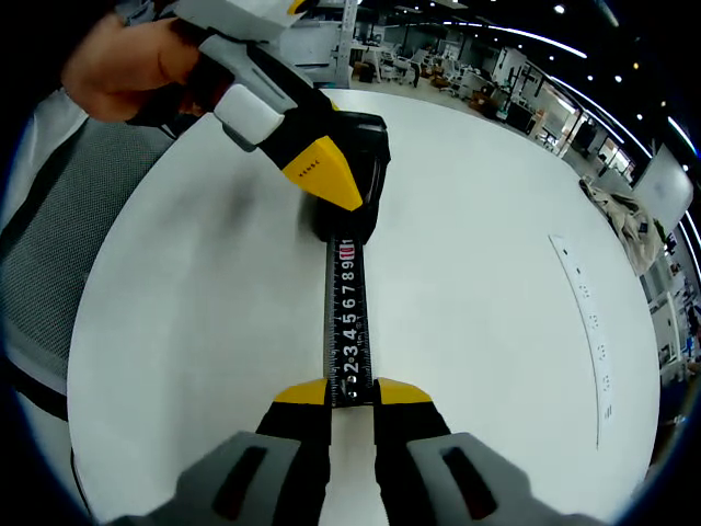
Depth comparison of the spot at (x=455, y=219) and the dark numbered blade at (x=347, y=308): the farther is the spot at (x=455, y=219).
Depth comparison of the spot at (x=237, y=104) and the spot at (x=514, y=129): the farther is the spot at (x=514, y=129).
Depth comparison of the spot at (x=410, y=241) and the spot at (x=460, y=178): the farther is the spot at (x=460, y=178).
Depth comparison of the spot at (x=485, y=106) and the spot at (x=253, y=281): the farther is the spot at (x=485, y=106).
